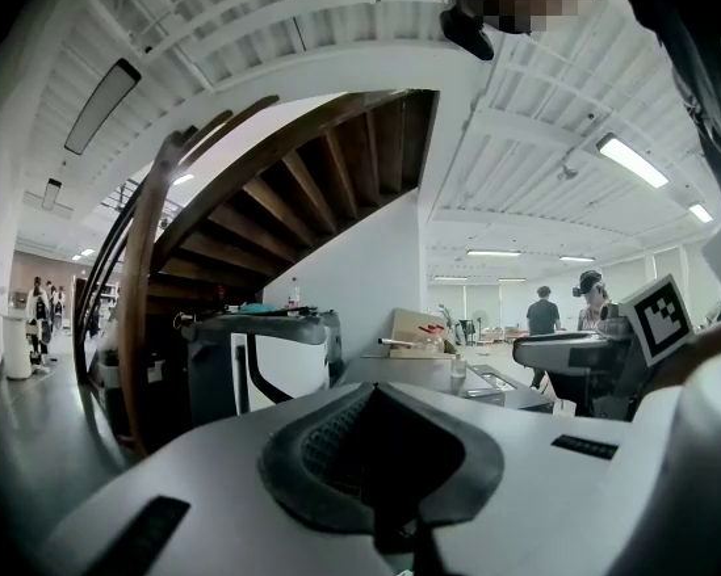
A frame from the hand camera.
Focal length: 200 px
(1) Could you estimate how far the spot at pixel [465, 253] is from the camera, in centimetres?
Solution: approximately 371 cm
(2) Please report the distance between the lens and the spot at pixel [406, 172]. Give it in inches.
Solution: approximately 74 in
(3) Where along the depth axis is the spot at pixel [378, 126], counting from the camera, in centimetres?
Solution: approximately 117 cm
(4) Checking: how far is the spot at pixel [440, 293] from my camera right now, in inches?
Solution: approximately 175 in
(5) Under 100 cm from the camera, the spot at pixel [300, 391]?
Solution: yes
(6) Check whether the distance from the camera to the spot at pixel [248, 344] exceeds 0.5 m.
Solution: yes
